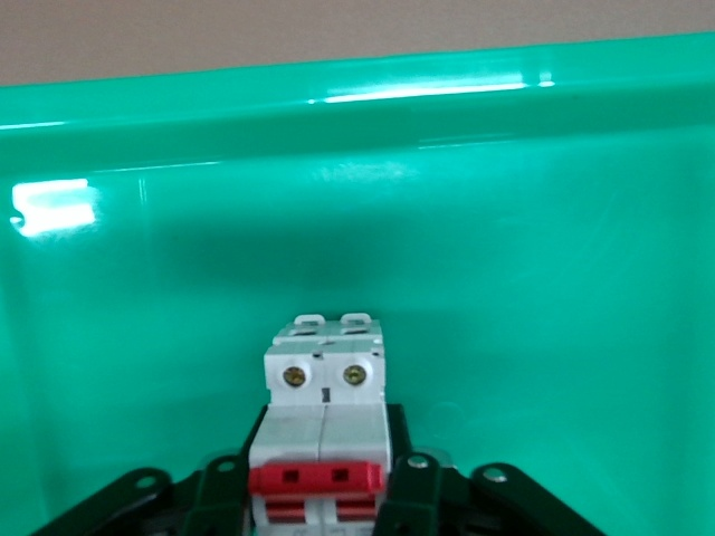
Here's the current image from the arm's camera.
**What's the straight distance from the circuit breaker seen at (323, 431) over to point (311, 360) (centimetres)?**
2.0

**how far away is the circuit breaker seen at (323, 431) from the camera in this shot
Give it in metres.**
0.115

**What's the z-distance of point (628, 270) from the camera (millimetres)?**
163

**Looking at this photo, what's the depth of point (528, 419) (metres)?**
0.174

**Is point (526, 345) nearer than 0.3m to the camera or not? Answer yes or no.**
Yes.

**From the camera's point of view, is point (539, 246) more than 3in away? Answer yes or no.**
Yes.

